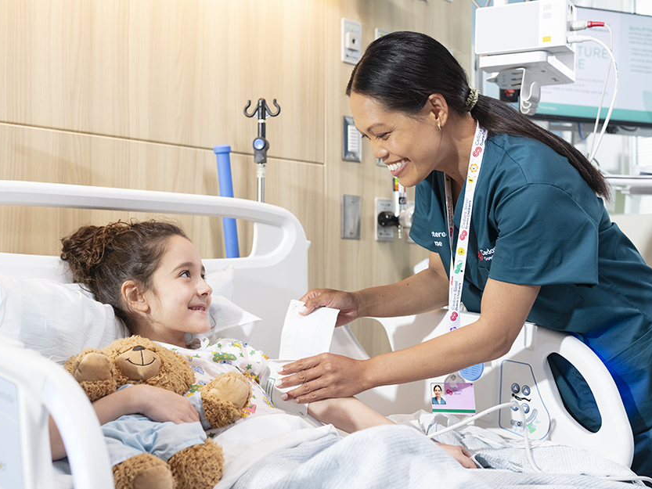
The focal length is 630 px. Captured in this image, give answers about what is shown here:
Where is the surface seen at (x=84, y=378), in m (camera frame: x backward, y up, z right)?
(-0.94, -0.20, -0.36)

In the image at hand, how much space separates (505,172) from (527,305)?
259 mm

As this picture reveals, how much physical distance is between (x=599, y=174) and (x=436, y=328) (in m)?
0.55

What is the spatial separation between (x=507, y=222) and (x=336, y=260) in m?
1.12

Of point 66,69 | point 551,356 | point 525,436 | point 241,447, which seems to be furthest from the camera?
point 66,69

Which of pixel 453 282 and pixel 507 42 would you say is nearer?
pixel 453 282

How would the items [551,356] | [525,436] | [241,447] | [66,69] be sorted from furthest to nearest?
[66,69] > [551,356] > [525,436] > [241,447]

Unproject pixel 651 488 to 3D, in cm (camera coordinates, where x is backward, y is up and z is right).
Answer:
(-116, -45, 60)

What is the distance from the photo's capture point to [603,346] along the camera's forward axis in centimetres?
127

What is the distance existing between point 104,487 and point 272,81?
1.74 metres

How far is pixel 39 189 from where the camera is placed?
4.10ft

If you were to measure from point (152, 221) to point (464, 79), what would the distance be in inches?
30.1

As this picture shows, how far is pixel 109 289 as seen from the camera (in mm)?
1312

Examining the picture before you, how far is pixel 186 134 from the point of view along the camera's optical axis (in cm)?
190

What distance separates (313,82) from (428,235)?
90cm

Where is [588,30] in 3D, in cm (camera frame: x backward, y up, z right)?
(-251, 85, 105)

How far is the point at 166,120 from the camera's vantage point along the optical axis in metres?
1.86

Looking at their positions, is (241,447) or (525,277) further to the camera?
(525,277)

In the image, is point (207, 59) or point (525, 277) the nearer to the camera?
point (525, 277)

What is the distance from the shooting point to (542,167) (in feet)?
3.88

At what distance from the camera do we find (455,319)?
1.31 m

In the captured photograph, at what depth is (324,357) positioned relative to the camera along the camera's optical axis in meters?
1.18

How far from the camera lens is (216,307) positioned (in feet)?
4.50
